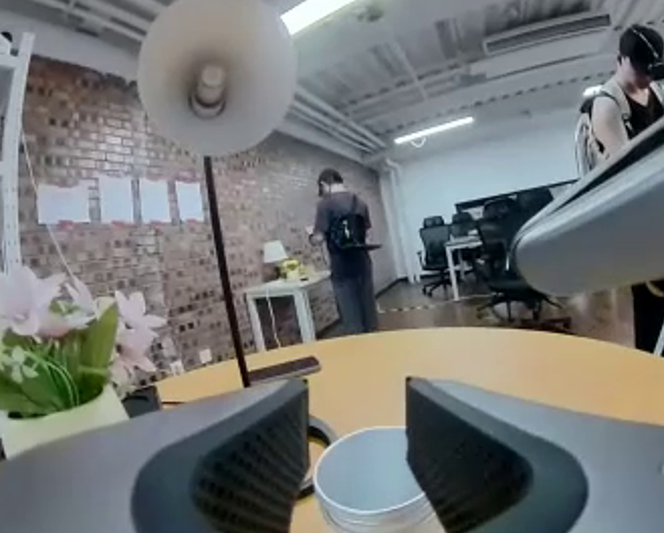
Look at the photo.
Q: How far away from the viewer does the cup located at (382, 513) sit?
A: I'd estimate 13.6 centimeters.
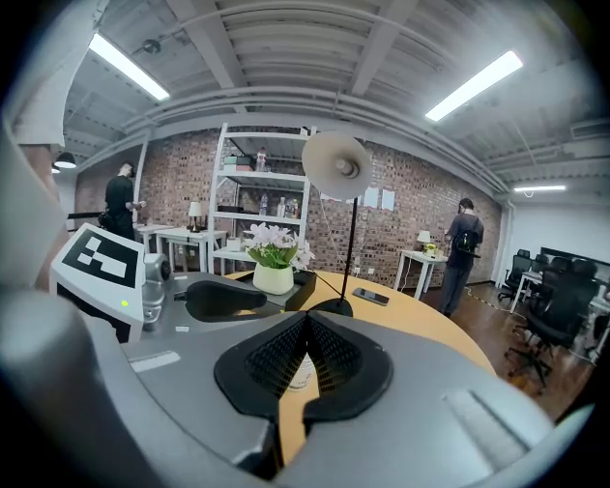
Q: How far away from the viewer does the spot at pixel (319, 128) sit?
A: I'd estimate 174.1 centimeters.
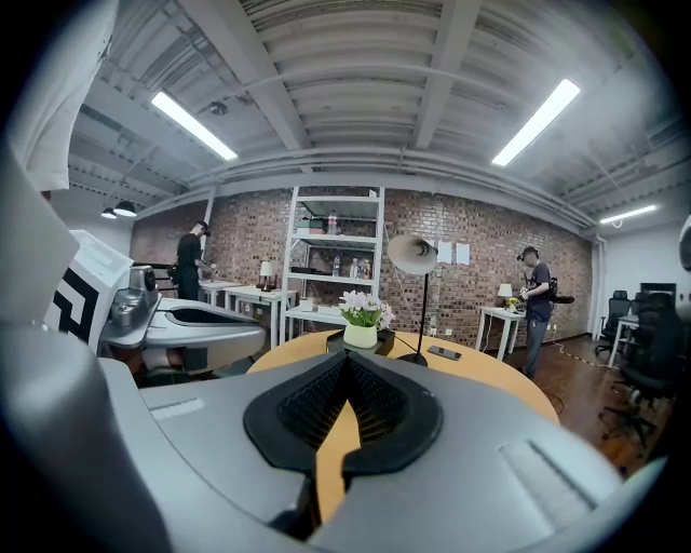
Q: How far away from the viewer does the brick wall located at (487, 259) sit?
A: I'd estimate 193.4 centimeters.
